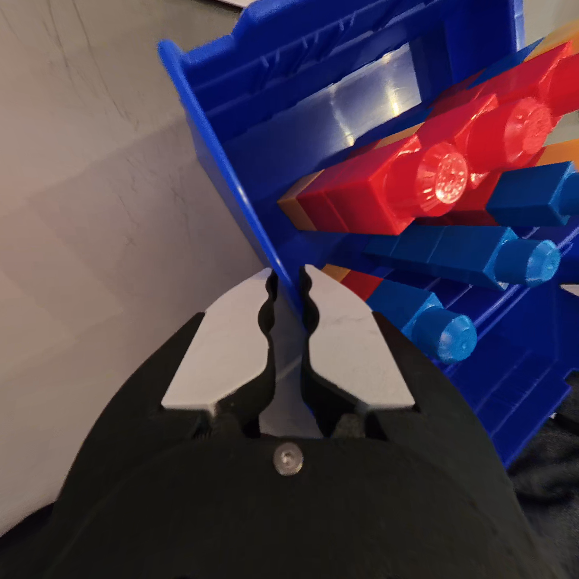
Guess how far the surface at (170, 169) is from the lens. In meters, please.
I'd say 0.170 m.

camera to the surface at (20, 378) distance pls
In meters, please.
About 0.165 m from the camera.

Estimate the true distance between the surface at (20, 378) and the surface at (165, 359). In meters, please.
The distance is about 0.175 m.

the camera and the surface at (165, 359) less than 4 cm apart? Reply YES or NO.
NO

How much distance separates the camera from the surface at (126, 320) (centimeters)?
Looks like 18.1 cm.

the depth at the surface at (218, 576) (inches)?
Somewhere near 1.4 in.

